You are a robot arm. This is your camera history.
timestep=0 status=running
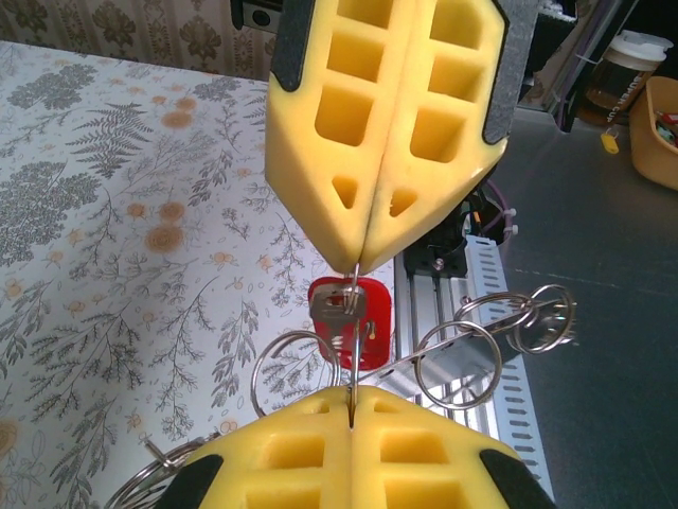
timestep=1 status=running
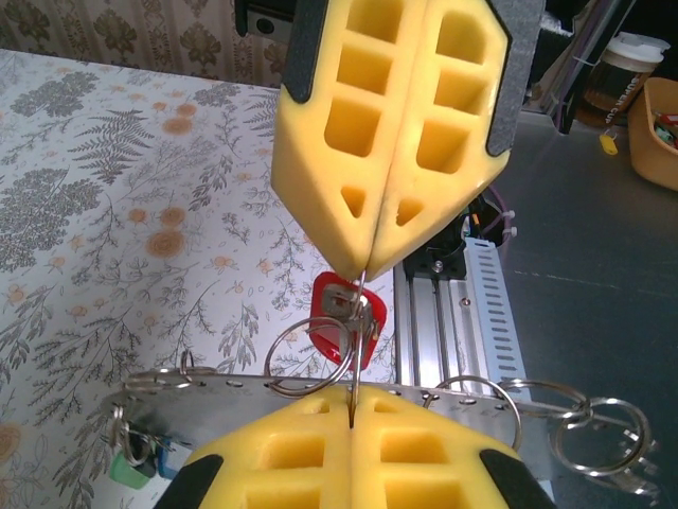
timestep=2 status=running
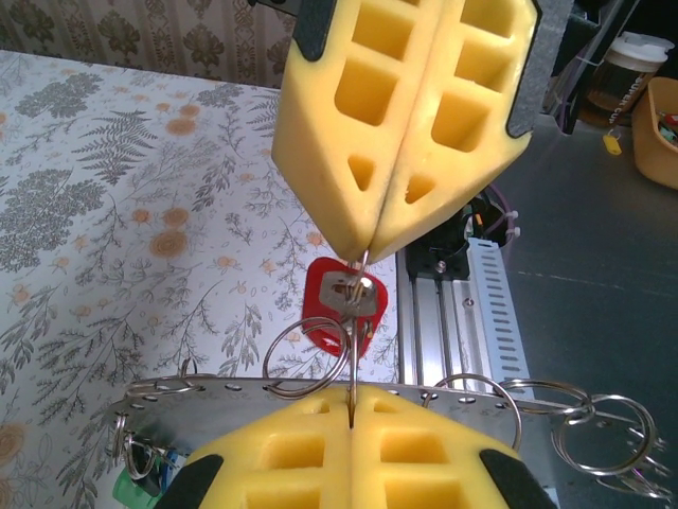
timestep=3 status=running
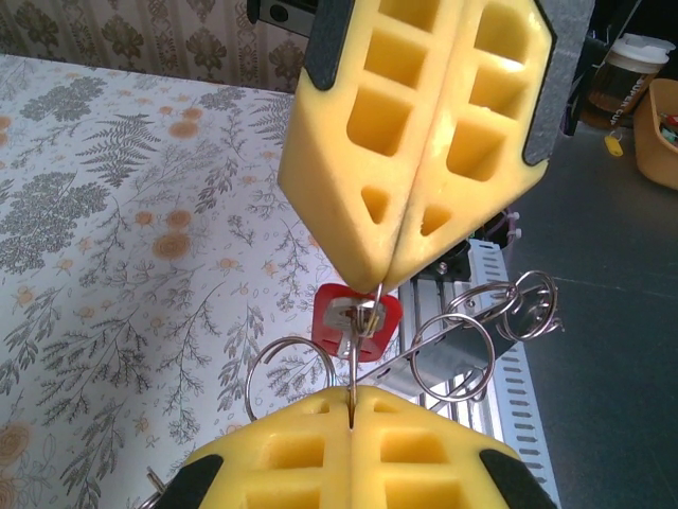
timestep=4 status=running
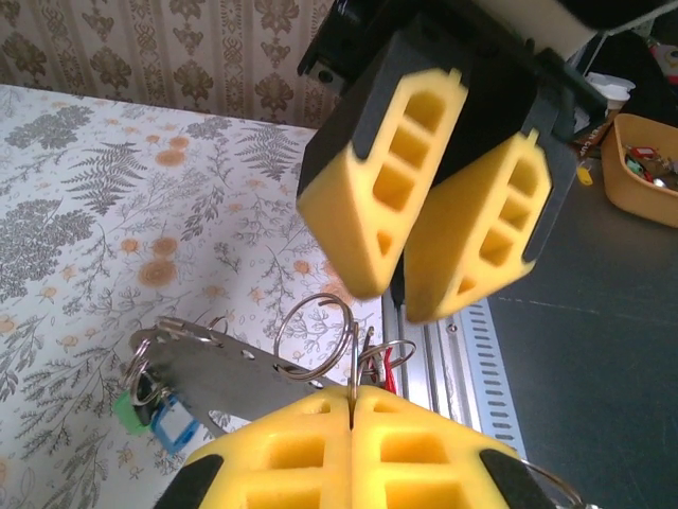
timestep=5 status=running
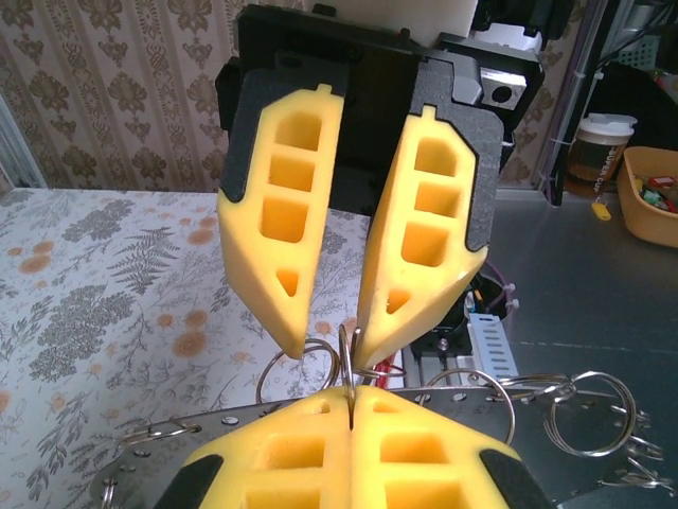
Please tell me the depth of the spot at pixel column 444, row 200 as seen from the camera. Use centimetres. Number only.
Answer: 10.7
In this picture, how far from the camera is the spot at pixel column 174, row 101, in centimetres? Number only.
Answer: 72.6
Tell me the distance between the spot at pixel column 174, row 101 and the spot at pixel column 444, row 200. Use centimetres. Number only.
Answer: 74.4
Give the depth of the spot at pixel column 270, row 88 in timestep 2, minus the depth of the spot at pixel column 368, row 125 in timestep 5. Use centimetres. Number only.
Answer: 60.7
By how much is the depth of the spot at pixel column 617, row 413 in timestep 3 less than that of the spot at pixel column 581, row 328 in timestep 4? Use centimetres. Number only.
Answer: 10.0
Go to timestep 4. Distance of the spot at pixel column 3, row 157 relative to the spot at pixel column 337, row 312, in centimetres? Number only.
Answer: 49.7
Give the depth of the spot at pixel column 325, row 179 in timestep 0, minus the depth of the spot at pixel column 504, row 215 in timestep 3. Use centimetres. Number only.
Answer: -46.6
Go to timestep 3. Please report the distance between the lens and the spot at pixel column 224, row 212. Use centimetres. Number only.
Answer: 49.8
